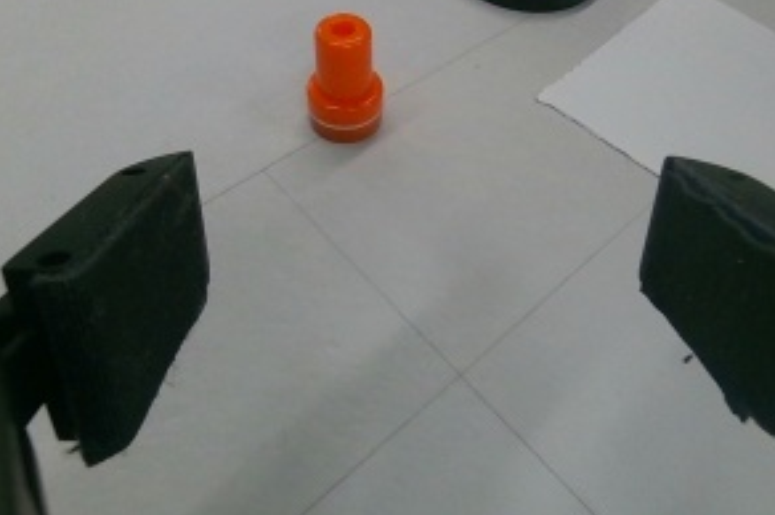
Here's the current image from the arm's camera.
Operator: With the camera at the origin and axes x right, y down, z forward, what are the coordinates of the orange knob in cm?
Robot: -1.3, -5.0, 18.4
